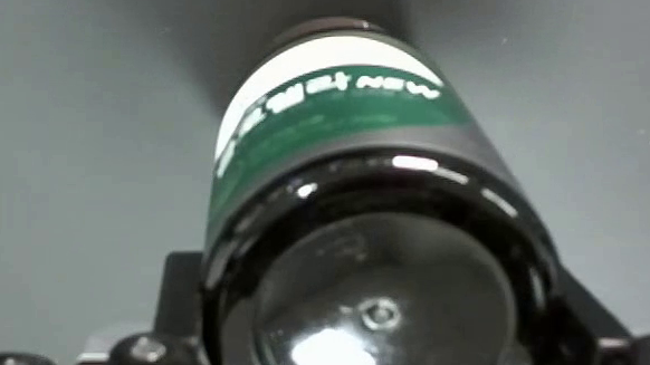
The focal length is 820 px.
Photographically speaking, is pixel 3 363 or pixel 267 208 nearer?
pixel 3 363

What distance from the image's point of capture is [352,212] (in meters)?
0.132

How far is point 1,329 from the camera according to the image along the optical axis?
0.281m

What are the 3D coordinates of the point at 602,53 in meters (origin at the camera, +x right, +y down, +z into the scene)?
(0.079, -0.037, 0.252)

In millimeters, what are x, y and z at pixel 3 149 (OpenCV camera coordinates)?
(-104, -11, 256)

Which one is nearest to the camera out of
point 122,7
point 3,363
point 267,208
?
point 3,363

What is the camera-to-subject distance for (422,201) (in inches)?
5.20

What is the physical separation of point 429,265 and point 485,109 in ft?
0.429

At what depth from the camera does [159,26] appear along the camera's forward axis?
0.244m

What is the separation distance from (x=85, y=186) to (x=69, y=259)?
0.028m

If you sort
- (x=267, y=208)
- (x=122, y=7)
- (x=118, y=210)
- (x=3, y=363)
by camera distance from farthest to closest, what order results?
(x=118, y=210) → (x=122, y=7) → (x=267, y=208) → (x=3, y=363)

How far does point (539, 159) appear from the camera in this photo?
0.867ft

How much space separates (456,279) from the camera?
0.449ft

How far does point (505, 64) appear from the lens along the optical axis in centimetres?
25.2

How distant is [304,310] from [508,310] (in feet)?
0.111

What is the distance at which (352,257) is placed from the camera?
0.134 metres

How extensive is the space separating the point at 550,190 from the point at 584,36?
4.8cm

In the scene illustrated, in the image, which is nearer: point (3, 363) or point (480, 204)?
point (3, 363)

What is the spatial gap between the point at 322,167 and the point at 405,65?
2.19 inches

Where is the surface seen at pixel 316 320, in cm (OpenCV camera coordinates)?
(-0.2, 2.3, 13.8)

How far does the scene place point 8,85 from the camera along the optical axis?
0.248m

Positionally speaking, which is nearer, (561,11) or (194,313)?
(194,313)

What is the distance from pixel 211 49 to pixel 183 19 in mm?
12
